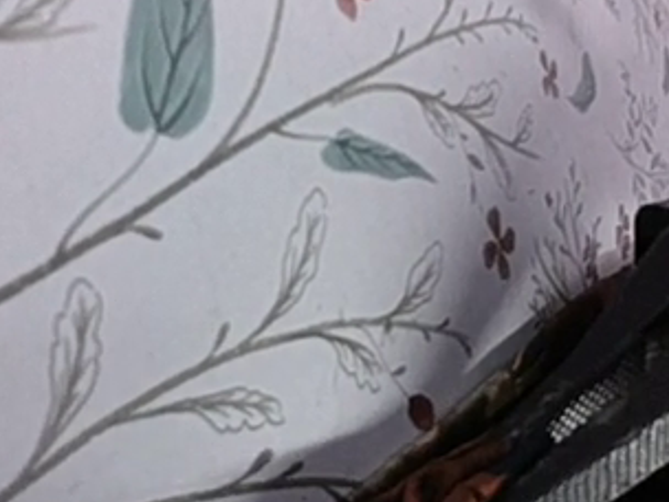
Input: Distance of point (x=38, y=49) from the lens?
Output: I'd say 6.6 cm.
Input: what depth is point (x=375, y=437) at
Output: It's 10.6 cm away.
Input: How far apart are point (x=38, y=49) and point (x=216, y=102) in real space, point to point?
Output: Roughly 2.4 cm in a straight line.
